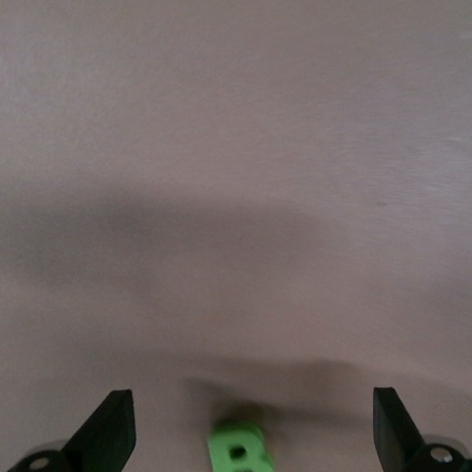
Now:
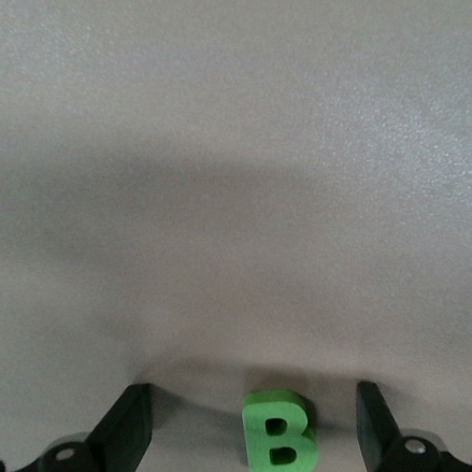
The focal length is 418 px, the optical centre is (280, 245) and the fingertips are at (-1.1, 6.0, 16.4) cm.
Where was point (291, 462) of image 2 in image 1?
out of view
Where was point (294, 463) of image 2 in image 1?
out of view
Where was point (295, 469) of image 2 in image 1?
out of view
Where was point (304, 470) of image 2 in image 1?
out of view
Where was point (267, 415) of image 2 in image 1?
[230, 443]
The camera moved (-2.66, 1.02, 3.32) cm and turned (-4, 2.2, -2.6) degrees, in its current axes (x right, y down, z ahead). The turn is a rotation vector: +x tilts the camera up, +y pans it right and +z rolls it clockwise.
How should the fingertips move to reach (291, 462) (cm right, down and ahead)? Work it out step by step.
In image 1: out of view, so can't triangulate
Depth by eye: about 14.7 cm
Right of the camera = (x - centre x) * depth / focal length = (291 - 280) * 14.7 / 418 = 0.4 cm
Down from the camera = (y - centre y) * depth / focal length = (462 - 245) * 14.7 / 418 = 7.6 cm
From the fingertips = (right, down, depth) - fingertips = (0.4, 7.6, 14.7) - (-1.1, 6.0, 16.4) = (1.5, 1.6, -1.7) cm
Would closing now pinch that exact spot? maybe
